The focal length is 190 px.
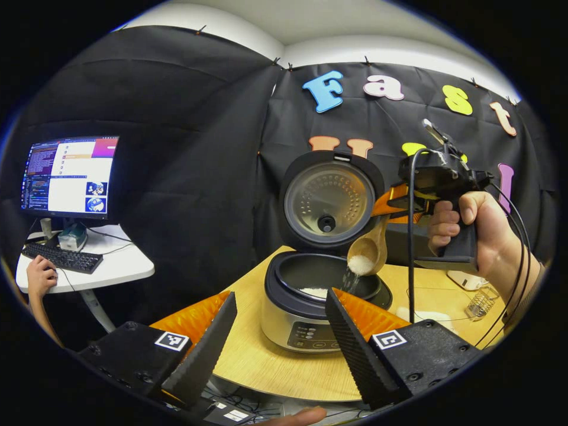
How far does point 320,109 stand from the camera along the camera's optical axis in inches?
37.37

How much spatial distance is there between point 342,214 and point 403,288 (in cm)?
43.5

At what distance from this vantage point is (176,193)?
29.24 inches

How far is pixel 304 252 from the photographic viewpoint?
0.40 m

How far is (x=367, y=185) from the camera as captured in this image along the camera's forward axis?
0.36 metres

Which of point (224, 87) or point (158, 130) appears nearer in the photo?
point (158, 130)

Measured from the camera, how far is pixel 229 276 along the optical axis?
1.06 m

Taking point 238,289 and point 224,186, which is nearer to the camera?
point 238,289

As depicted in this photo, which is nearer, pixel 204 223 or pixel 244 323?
pixel 244 323

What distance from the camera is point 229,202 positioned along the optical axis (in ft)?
3.22

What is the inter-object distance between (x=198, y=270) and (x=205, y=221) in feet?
1.01

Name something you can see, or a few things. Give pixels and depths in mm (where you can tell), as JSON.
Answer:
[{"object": "monitor", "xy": [69, 176]}, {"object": "keyboard", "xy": [61, 257]}, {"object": "small wire basket", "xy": [480, 302]}, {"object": "wooden spoon", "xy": [370, 251]}, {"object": "rice cooker", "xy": [315, 322], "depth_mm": 202}]

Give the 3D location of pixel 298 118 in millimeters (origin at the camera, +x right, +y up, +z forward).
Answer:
(88, 656, 1014)

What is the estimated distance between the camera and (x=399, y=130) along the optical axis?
71.8 cm

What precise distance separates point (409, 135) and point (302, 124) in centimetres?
61.7

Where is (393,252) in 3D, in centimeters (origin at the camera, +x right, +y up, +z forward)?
(51.1, -21.1, 75.4)

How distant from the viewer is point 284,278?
33.8 centimetres

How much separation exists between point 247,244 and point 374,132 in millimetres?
1025
